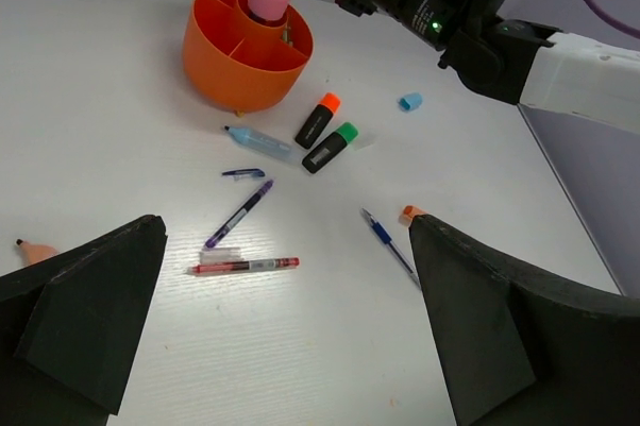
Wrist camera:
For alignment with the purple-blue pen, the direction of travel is left.
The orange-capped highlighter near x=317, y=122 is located 421 mm from the end effector's fingertips.
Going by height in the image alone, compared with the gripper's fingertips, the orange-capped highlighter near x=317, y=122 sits higher.
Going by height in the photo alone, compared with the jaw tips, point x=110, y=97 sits higher.
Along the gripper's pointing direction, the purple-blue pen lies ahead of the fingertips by 173 mm.
